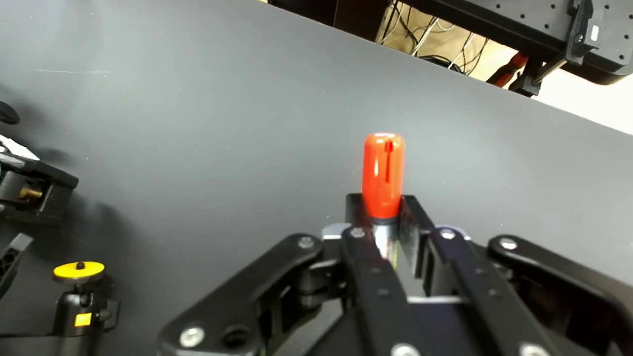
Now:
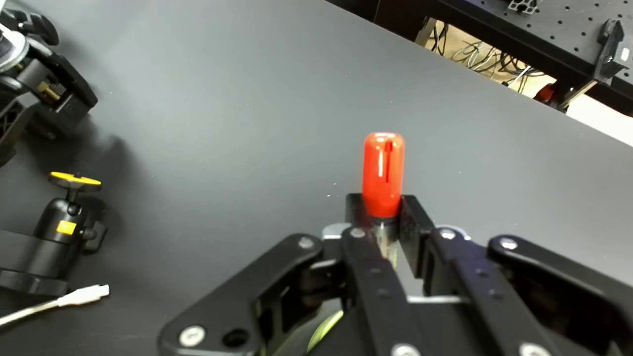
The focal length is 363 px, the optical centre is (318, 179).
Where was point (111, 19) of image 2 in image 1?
[65, 72]
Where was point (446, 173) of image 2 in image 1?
[433, 185]
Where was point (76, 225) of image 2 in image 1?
[92, 314]
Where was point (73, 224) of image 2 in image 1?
[89, 314]
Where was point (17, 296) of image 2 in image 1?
out of view
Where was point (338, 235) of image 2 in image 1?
on the gripper
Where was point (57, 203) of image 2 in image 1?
[68, 297]
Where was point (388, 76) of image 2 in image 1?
[364, 90]
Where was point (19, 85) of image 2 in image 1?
[1, 206]
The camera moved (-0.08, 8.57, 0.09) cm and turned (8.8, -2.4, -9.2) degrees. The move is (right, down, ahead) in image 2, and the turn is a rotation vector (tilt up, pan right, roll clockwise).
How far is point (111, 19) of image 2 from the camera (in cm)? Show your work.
Same point in image 1: (65, 72)
Lens distortion: small
With the camera's turn undone = (65, 72) rotated by (-8.8, 2.4, 9.2) degrees = (111, 97)
Parallax in y = 97 - 19 = 78 px
Pixels from centre = 97 - 179 = -82 px
Depth = (focal length × move down - pixels from centre × move ahead) / parallax = (363 × 8.57 - (-82) × 0.09) / 78 = (3110.91 - (-7.38)) / 78 = 3118.29 / 78 = 40.0 cm
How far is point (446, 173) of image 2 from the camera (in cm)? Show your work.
Same point in image 1: (433, 185)
Lens distortion: small
With the camera's turn undone = (433, 185) rotated by (-8.8, 2.4, 9.2) degrees = (445, 262)
Parallax in y = 262 - 173 = 89 px
Pixels from centre = 262 - 179 = 83 px
Depth = (focal length × move down - pixels from centre × move ahead) / parallax = (363 × 8.57 - 83 × 0.09) / 89 = (3110.91 - 7.47) / 89 = 3103.44 / 89 = 34.9 cm
